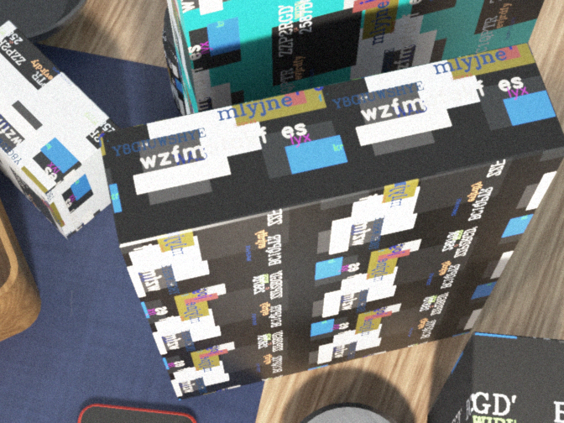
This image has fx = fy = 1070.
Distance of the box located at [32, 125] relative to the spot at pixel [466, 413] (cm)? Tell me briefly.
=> Roughly 33.8 centimeters in a straight line.
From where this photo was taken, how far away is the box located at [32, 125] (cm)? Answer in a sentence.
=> The depth is 68.8 centimeters.
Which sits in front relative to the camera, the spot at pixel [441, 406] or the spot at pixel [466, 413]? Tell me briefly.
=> Going with the spot at pixel [466, 413].
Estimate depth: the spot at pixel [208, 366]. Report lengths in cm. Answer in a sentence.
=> I'd estimate 63.9 centimeters.
